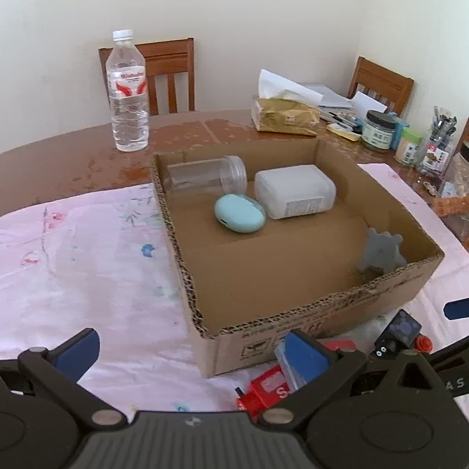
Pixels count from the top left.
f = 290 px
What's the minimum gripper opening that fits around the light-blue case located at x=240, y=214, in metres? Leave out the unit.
0.060

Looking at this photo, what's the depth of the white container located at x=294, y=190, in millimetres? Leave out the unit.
310

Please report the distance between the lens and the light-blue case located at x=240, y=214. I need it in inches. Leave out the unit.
12.2

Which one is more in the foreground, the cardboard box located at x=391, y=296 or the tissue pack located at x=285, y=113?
cardboard box

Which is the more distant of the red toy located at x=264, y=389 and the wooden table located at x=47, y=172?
wooden table

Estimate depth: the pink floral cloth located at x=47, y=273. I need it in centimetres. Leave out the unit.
29.6

